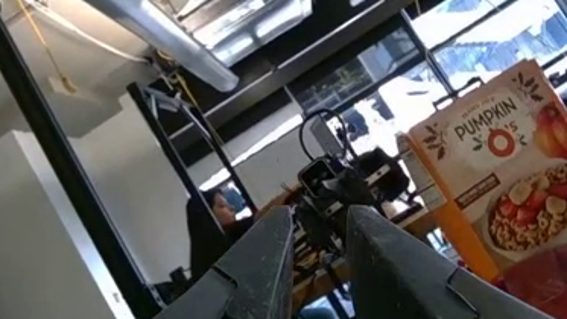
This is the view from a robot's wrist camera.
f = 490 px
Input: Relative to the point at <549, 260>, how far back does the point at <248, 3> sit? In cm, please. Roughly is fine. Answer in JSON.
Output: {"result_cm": 376}
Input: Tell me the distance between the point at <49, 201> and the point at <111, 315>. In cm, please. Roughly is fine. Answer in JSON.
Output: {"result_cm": 111}
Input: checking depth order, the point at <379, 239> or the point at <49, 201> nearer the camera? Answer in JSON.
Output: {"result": "point at <379, 239>"}
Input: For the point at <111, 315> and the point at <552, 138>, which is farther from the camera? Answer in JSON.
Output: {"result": "point at <111, 315>"}
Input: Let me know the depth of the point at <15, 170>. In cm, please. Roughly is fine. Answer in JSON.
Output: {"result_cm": 436}
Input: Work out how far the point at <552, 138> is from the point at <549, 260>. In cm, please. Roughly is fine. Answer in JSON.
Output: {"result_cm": 35}
